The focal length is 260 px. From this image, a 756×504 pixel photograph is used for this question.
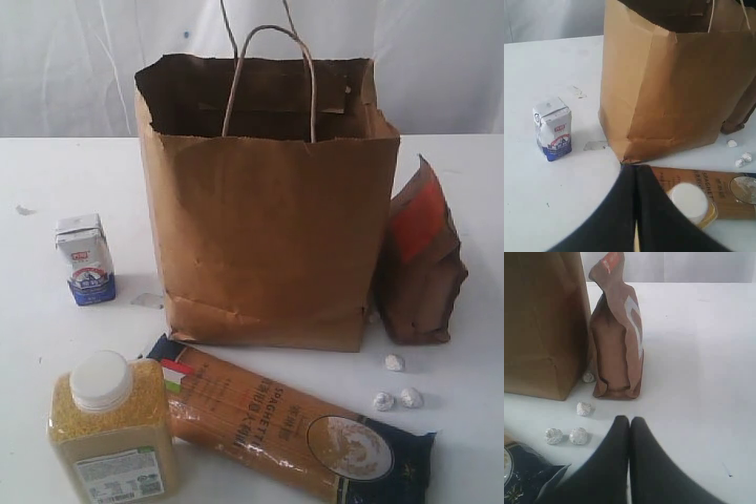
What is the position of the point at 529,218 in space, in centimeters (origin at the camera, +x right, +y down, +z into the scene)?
(-14.6, 13.2, 38.4)

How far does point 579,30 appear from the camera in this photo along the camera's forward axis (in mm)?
783

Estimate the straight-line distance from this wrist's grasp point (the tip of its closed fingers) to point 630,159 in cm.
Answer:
33.5

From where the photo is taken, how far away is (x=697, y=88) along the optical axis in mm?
353

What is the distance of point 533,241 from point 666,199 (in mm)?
339

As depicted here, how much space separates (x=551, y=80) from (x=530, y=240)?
352 mm

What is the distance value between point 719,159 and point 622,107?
0.801 ft

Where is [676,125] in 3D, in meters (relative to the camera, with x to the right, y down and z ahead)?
(0.073, -0.001, 0.402)

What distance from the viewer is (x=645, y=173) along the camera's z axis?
0.348 feet

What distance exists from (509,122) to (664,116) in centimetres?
30.6

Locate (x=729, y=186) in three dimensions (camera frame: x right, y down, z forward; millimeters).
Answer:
(168, 101, 444)

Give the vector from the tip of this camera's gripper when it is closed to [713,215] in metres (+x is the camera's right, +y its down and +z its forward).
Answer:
(0.090, 0.073, 0.174)

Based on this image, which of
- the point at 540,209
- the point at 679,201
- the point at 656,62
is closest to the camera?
the point at 679,201

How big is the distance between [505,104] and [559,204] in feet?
0.821

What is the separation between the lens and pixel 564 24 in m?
0.757

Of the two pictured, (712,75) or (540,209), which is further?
(540,209)

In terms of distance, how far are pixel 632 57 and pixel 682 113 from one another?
0.118m

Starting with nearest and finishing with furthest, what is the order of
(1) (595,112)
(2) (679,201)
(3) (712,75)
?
(2) (679,201), (3) (712,75), (1) (595,112)

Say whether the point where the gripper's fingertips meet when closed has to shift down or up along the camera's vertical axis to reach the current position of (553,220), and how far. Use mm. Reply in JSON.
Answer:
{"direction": "down", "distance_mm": 111}

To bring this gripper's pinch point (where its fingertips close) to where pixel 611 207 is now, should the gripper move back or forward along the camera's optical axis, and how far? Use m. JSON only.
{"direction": "back", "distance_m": 0.039}

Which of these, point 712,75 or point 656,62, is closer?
point 656,62

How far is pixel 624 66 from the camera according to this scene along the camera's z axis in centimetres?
34.7

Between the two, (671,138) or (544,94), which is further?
(544,94)

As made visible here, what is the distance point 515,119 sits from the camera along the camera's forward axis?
1.655ft

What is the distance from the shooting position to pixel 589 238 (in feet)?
0.215

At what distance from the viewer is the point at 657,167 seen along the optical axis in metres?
0.459

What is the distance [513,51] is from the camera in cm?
64.5
